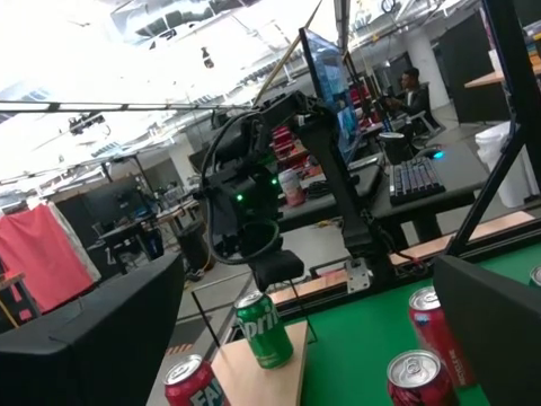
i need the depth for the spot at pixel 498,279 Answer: 0.086 metres
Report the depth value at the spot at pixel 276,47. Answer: 4.758 metres
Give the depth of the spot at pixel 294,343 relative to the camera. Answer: 0.655 metres
